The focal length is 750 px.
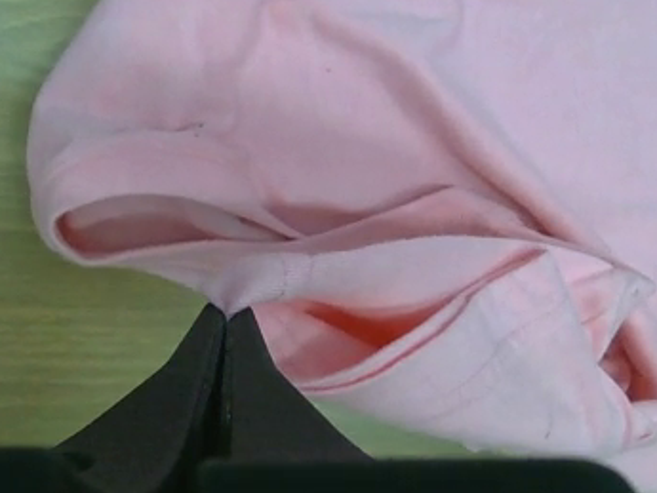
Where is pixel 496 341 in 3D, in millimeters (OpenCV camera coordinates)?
(58, 33, 269)

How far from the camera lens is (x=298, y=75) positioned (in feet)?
0.909

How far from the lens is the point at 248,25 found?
268 mm

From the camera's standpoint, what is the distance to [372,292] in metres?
0.241

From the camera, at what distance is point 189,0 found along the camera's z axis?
0.840 feet

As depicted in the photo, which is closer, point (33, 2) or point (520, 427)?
point (33, 2)

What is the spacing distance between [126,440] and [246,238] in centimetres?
20.1

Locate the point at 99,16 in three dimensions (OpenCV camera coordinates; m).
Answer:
(-0.078, -0.078, 0.245)

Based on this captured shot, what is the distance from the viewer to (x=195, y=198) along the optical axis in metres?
0.262

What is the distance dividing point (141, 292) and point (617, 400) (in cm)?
20.2

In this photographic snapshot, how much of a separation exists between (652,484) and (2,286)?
308mm

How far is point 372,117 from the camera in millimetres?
291

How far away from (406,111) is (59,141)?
133mm

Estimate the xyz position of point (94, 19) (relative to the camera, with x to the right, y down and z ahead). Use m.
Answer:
(-0.080, -0.077, 0.245)

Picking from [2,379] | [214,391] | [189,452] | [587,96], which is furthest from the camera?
[587,96]

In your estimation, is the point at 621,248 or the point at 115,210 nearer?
the point at 115,210

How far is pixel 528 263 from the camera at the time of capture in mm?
262

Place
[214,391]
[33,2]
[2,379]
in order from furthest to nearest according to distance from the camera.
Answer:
[2,379]
[33,2]
[214,391]

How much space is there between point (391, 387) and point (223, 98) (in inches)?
4.68

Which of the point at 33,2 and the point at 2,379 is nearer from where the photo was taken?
the point at 33,2

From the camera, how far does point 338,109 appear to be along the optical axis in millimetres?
285

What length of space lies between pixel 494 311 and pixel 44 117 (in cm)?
16.7

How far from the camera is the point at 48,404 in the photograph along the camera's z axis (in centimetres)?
27.4
